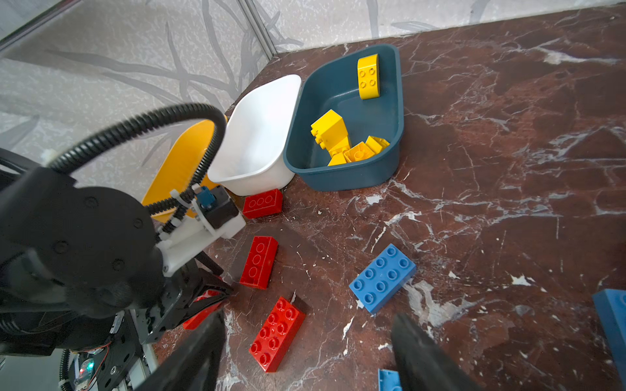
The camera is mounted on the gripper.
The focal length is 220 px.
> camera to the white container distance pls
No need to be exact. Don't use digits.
Forty-seven centimetres
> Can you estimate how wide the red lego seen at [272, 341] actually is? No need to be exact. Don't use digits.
Three centimetres
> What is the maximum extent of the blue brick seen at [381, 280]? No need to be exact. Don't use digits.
Six centimetres
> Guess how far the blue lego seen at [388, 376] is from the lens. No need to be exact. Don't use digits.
Nineteen centimetres
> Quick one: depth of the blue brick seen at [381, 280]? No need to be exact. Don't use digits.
Twenty-two centimetres
